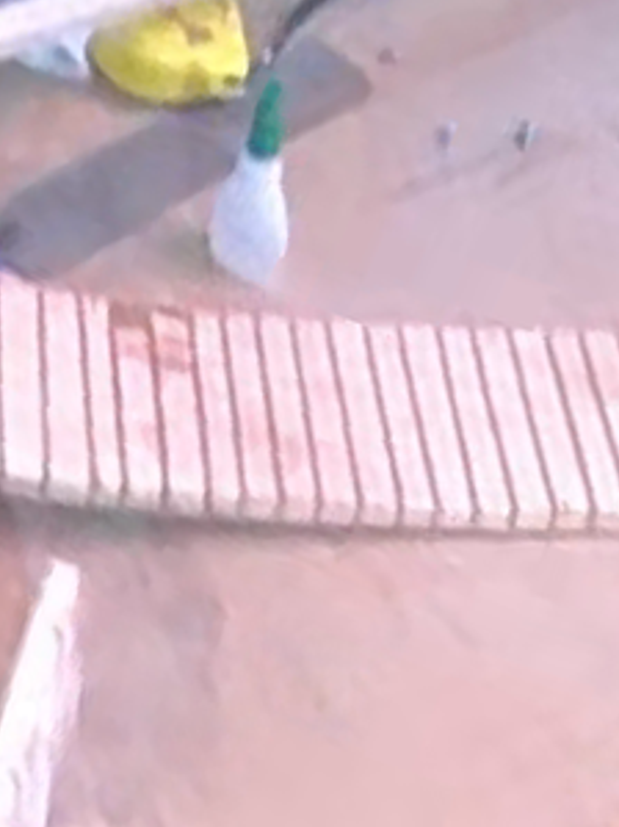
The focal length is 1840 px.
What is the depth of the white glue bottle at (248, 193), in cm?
73.3
